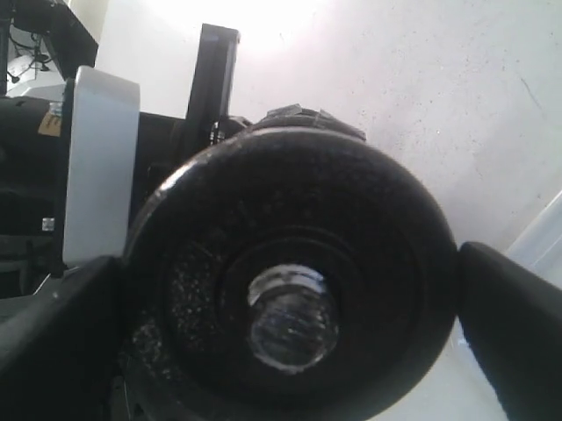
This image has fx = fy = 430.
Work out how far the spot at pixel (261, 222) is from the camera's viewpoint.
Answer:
~9.7 cm.
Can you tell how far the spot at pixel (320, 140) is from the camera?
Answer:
~9.5 cm.
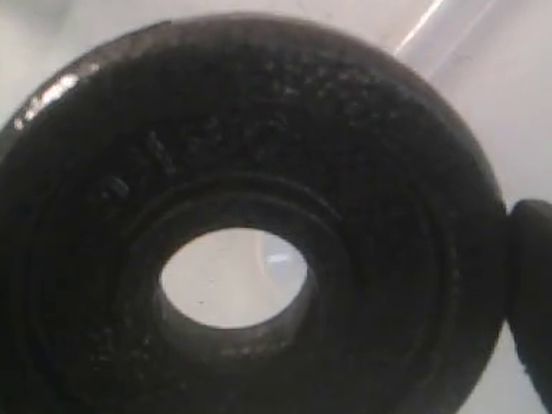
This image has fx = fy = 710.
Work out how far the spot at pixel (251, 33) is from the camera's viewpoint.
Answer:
~9.4 cm.
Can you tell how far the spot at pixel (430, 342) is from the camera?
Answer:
~11.0 cm.
